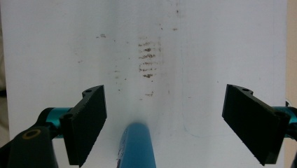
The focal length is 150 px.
The bottle located at (137, 147) further away than the surface at (214, 79)? No.
What depth would a depth sensor at the camera report for the surface at (294, 53) in mm? Reply in plain English. It's about 294 mm away.
Quick one: depth of the surface at (118, 15) in mm? Reply in plain English. Maybe 261 mm.
What's the camera's distance to the surface at (154, 82) in mm? Reply in plain English. Maybe 271 mm.
camera to the surface at (266, 49) distance pls
Answer in mm. Reply in plain English. 283 mm.
what is distance of the surface at (8, 121) to the camera
Answer in mm. Reply in plain English. Depth: 265 mm.
What is the depth value of the surface at (204, 75) in mm? Reply in plain English. Roughly 276 mm from the viewpoint.
